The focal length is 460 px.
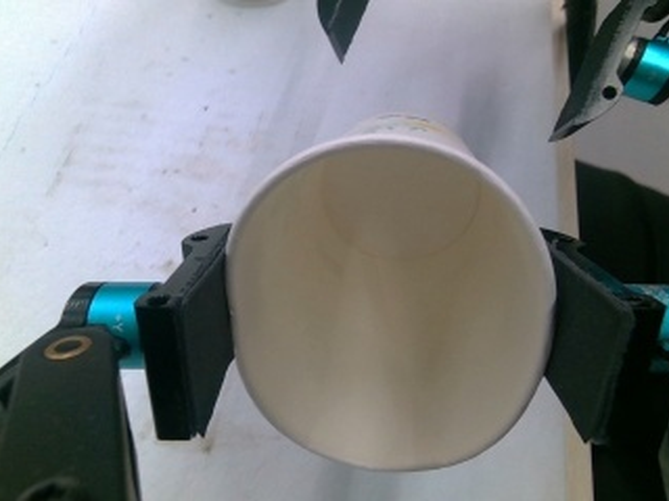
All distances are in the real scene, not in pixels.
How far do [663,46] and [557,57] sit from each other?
0.174 meters

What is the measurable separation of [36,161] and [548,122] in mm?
286

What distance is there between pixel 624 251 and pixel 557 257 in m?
0.288

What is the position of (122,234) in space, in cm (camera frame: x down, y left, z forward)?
(-0.8, 10.5, 22.6)

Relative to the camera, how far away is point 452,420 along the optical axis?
0.096 meters

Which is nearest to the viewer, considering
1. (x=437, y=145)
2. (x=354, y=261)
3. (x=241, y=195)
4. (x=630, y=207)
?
(x=437, y=145)

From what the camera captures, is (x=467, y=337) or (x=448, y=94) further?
(x=448, y=94)

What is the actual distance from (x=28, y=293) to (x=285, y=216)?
0.539 ft

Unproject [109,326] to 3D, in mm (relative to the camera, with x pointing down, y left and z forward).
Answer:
(14, 40, 80)

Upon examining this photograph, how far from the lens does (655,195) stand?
1.117 feet

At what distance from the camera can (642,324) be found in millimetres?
70

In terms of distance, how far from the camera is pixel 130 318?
0.081 metres

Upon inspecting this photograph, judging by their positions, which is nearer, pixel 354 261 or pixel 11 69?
pixel 354 261

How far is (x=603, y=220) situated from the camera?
333 millimetres

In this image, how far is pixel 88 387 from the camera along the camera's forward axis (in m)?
0.062

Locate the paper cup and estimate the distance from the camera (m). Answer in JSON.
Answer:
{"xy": [391, 291], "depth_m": 0.151}

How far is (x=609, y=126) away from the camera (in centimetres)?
94.0

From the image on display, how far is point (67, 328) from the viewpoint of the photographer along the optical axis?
3.11 inches
